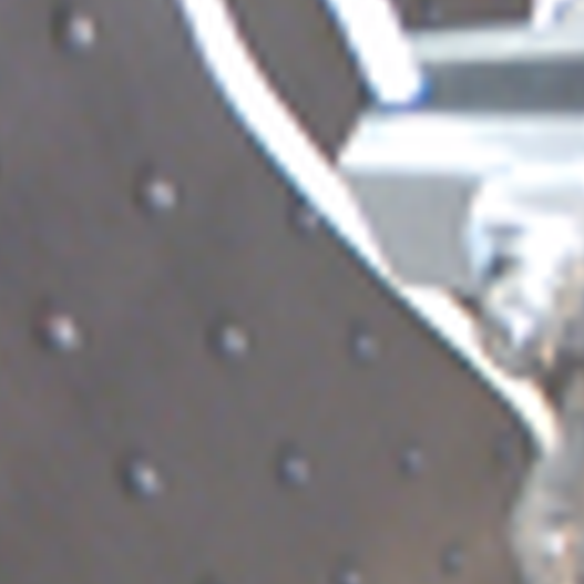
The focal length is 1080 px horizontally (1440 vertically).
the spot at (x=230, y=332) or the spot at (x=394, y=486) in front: The spot at (x=230, y=332)
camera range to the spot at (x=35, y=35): 0.15 metres
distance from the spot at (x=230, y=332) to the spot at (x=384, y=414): 0.04 metres
